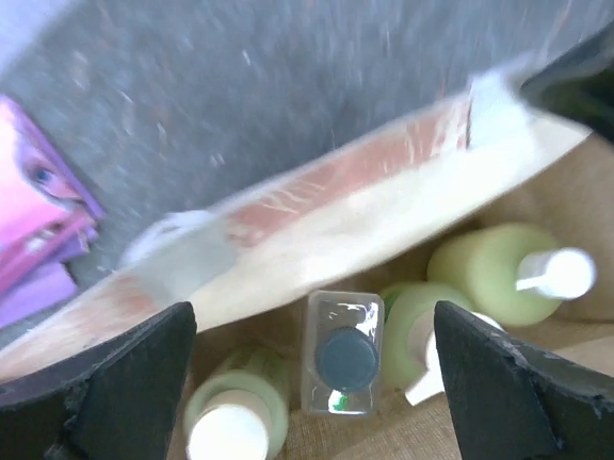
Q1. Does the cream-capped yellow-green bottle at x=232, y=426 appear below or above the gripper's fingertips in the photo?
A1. below

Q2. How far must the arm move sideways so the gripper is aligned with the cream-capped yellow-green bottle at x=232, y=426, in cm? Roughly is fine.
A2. left by 5cm

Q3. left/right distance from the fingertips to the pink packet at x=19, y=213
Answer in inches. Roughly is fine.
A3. left by 10in

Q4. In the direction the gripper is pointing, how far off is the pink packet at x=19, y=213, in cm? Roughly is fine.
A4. 17cm

